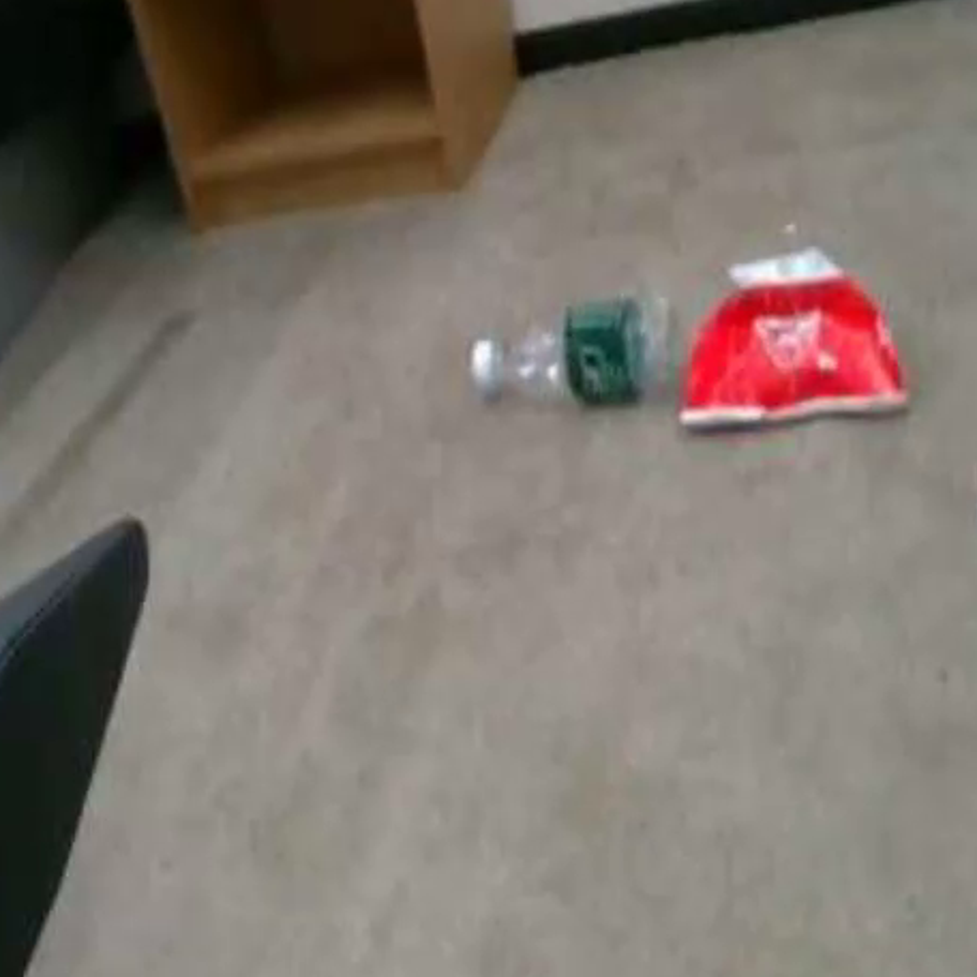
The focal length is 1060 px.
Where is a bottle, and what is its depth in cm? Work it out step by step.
Position in the image: (605, 356)
Edge pixels: (470, 367), (674, 345)
Span in the image = √((674 - 470)² + (367 - 345)²) = 205 px
Real span ≈ 17.6 cm
Distance from the camera = focal length × real span / span in the image = 1060 × 17.6 / 205 = 91.0 cm
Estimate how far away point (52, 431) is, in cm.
111.5
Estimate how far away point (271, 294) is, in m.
1.232
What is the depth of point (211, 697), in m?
0.747
